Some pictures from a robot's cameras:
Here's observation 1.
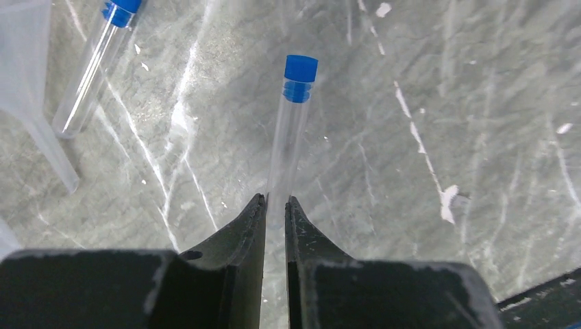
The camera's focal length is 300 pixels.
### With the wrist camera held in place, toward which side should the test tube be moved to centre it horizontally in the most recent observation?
right

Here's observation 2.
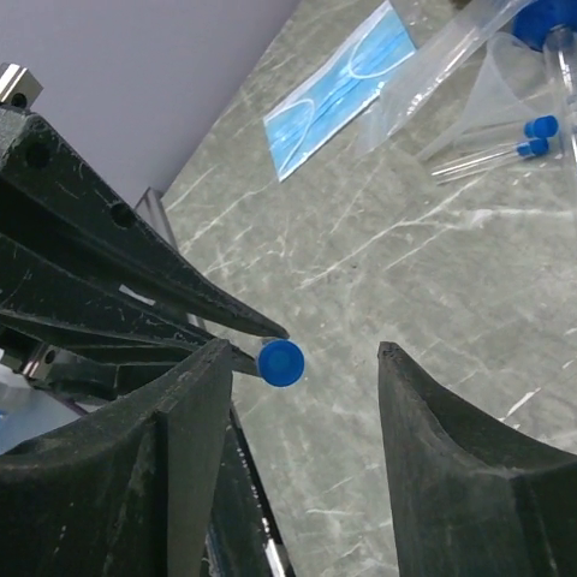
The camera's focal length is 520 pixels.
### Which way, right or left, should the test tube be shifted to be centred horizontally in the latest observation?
left

